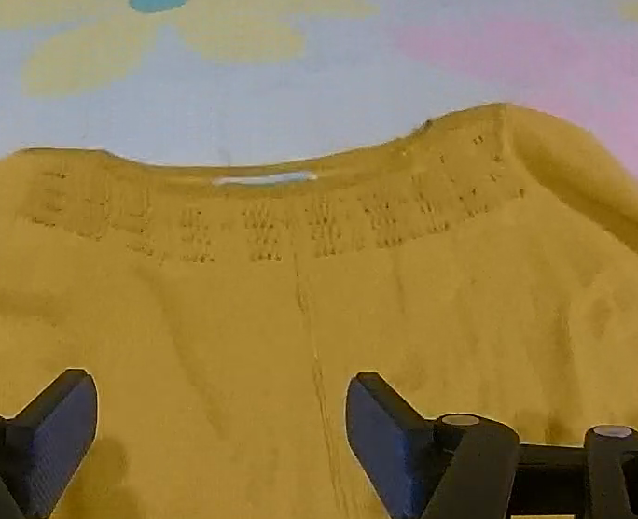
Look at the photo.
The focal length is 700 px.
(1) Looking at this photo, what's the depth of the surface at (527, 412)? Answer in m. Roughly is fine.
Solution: The depth is 0.30 m.
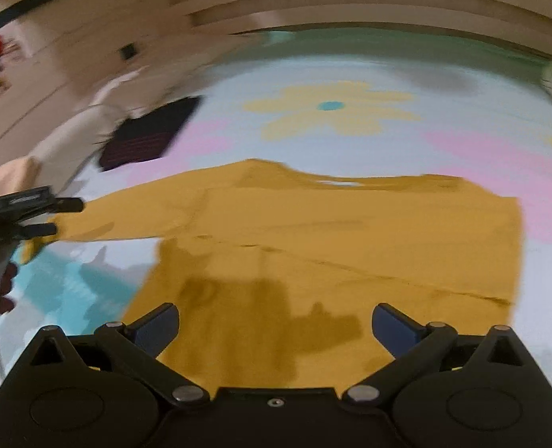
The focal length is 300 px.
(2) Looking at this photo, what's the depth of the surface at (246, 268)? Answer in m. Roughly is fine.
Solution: The depth is 0.30 m.
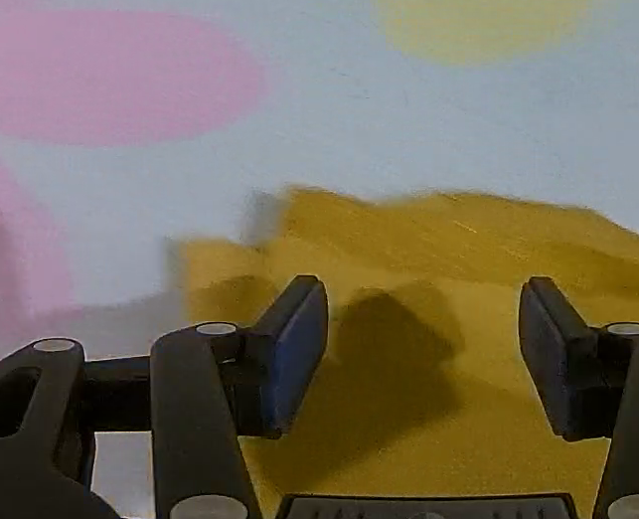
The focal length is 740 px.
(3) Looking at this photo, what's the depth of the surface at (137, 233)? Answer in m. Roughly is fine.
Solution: The depth is 0.20 m.
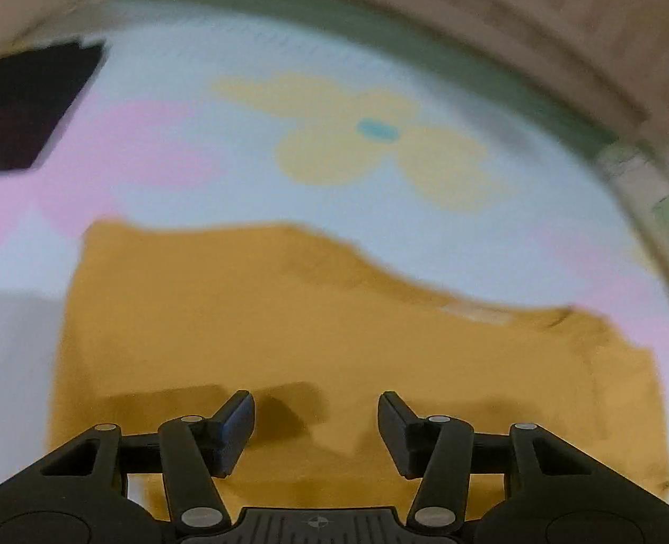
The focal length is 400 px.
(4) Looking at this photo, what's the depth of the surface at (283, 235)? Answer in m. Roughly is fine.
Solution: The depth is 0.25 m.
